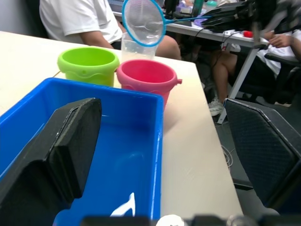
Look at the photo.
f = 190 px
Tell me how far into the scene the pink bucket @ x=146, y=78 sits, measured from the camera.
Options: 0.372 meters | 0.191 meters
0.372 meters
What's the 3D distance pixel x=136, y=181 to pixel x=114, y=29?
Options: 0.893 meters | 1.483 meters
0.893 meters
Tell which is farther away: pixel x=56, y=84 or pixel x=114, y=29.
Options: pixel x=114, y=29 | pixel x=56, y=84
pixel x=114, y=29
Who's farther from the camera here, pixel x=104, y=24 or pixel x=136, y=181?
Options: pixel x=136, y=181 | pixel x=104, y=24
pixel x=104, y=24
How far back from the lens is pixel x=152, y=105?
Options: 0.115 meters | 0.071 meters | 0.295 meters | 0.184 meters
0.295 meters
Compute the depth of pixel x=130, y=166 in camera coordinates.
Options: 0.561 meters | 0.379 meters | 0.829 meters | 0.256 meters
0.256 meters
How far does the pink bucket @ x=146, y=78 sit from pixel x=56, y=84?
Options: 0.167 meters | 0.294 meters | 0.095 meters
0.167 meters
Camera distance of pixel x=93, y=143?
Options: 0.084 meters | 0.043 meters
0.084 meters
